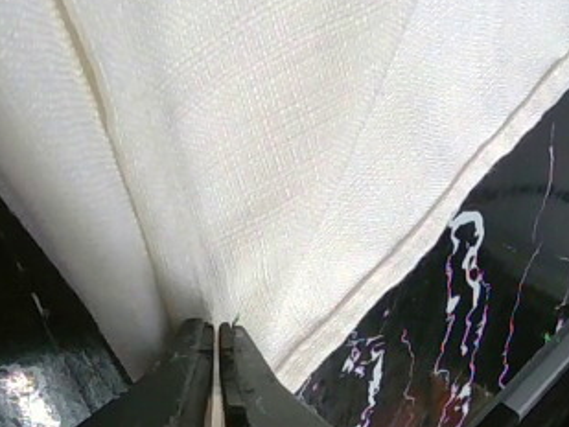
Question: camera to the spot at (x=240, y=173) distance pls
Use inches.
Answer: 5.5

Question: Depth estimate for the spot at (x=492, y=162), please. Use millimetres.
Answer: 216

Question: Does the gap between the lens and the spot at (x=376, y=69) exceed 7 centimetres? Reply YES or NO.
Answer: YES

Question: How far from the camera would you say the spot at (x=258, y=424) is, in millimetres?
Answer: 89

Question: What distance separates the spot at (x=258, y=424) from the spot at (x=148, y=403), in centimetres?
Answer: 1.7

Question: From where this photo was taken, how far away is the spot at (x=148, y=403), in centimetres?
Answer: 9.6

